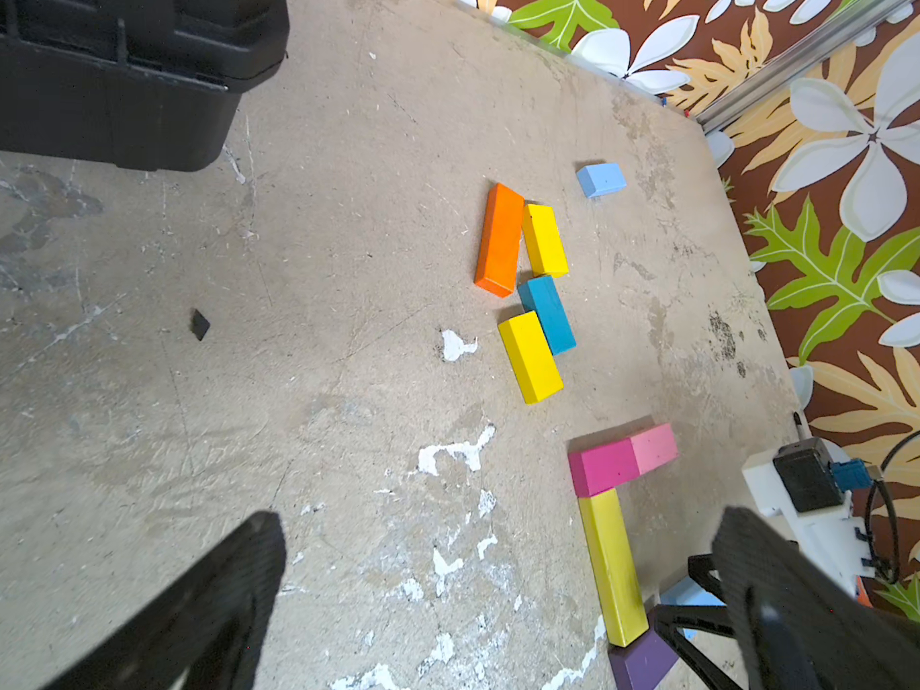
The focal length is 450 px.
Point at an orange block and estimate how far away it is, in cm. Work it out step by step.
Location: (500, 241)
Endpoints: (493, 293), (508, 188)
Span in the image = sqrt((508 - 493)^2 + (293 - 188)^2) = 106 px
Actual span ≈ 9.0 cm
Depth = focal length * actual span / span in the image = 450 * 9.0 / 106 = 38.2 cm
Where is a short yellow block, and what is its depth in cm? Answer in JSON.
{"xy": [522, 330], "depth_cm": 33.9}
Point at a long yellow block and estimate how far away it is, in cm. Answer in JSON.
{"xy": [599, 510], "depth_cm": 32.9}
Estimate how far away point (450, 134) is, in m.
0.39
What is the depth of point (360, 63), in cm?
35.3
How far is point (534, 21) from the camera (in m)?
0.55
